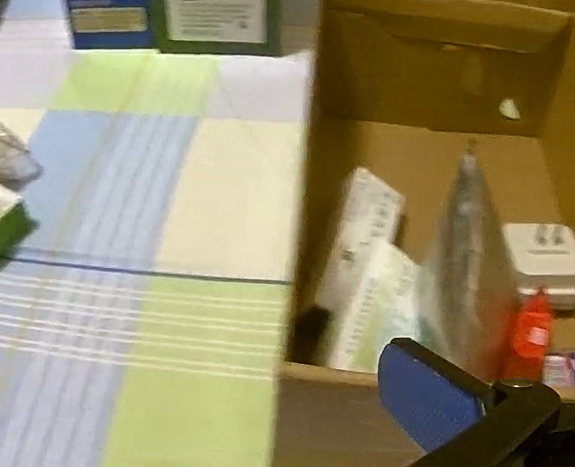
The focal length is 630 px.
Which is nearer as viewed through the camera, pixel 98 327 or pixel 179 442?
pixel 179 442

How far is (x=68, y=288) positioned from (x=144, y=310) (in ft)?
0.19

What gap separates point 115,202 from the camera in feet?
1.60

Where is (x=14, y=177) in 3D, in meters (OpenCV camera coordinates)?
(-0.222, -0.045, 0.489)

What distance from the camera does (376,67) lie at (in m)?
0.52

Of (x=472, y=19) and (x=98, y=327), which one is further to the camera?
(x=472, y=19)

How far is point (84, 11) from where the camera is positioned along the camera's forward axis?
60.3 cm

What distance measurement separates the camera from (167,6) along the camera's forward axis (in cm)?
59.3

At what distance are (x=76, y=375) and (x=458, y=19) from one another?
389mm

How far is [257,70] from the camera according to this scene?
2.026 feet

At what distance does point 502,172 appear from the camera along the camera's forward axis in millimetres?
532

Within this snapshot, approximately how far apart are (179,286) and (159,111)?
19.9 cm

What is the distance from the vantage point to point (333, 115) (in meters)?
0.56

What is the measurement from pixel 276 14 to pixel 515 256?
334 millimetres

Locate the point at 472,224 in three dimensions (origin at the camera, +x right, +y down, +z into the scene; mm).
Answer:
(113, -4, 378)

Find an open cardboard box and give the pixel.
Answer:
(497, 190)

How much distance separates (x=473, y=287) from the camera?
348 millimetres

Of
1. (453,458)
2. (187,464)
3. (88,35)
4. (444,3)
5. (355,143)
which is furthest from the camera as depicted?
(88,35)
